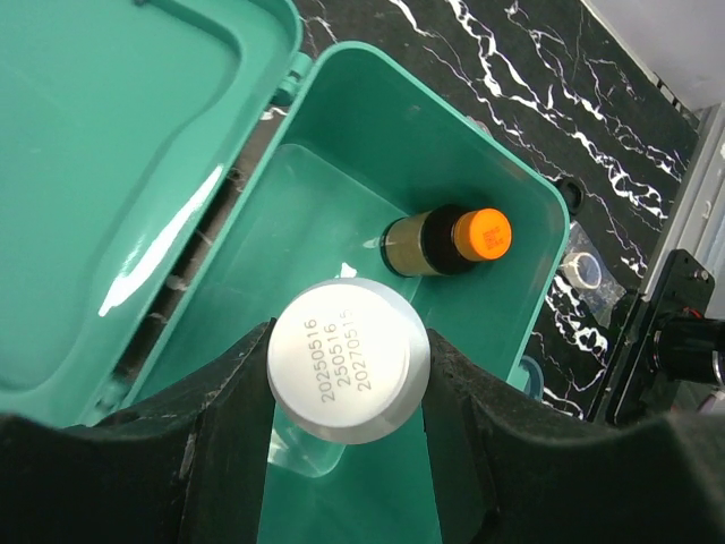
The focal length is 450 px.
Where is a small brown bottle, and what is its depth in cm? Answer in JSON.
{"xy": [444, 240], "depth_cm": 26.1}
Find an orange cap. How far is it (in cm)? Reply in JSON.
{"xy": [482, 232], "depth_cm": 24.5}
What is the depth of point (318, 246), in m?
0.312
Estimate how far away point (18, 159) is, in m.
0.184
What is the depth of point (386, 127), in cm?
24.3
